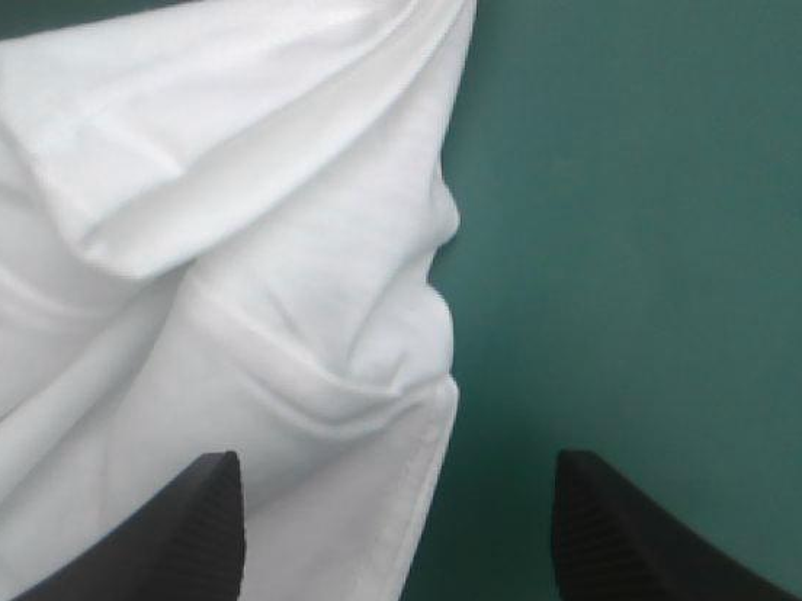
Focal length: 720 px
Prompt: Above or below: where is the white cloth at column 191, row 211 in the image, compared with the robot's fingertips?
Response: above

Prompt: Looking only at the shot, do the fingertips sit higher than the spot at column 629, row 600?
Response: yes

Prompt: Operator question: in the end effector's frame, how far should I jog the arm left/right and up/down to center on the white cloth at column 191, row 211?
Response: left: 3.7 cm; up: 4.5 cm

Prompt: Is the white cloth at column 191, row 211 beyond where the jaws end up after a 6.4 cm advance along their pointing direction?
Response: no

